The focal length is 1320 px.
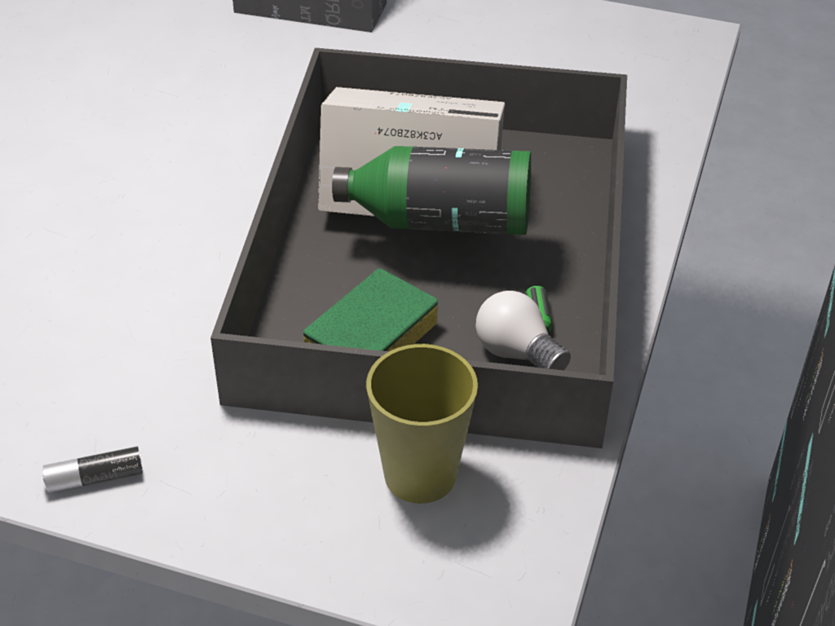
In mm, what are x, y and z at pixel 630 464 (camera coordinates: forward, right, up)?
(1950, 316, -224)

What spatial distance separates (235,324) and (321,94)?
350mm

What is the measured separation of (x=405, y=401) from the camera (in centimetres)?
97.2

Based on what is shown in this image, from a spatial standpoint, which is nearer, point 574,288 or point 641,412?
point 574,288

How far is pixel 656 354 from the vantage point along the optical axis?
2.115m

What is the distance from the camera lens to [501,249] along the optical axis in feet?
3.835

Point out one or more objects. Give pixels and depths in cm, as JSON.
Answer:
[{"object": "bottle", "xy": [442, 189], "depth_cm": 107.4}, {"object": "cup", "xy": [421, 398], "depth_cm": 97.3}]

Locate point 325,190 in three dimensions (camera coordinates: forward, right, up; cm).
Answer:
(115.9, -8.1, 10.8)

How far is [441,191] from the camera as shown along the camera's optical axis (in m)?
1.074

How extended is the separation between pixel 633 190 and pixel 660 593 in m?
0.753

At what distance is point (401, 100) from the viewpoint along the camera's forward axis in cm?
116.0

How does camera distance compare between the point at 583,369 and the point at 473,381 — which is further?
the point at 583,369

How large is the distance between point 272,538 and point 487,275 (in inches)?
12.75

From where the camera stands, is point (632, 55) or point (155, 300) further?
point (632, 55)

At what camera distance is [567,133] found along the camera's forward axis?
129.1 centimetres

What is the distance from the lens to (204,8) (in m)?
1.460

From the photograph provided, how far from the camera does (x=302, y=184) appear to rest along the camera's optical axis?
1.233 metres

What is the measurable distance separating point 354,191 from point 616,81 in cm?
30.0
